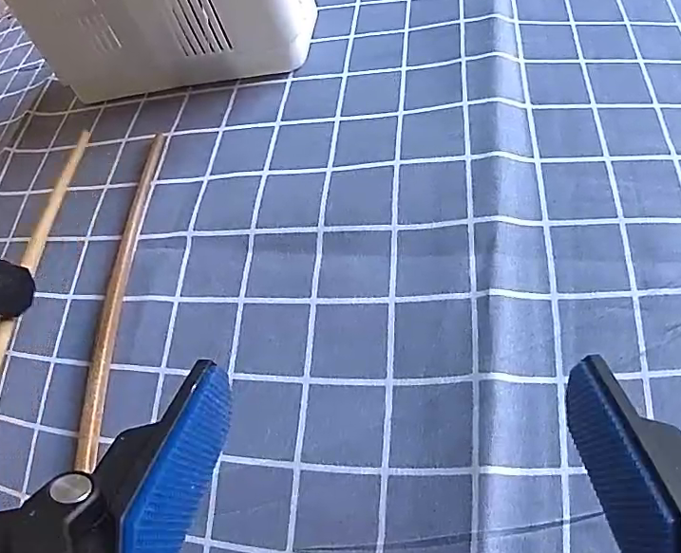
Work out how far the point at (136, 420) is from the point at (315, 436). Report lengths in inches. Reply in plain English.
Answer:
About 2.5 inches apart.
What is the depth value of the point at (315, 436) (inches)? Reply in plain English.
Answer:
Estimated at 6.7 inches.
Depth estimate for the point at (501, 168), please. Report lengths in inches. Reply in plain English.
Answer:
It's roughly 7.8 inches from the lens.
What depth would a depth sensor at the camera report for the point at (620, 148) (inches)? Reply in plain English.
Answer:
Maybe 7.6 inches.
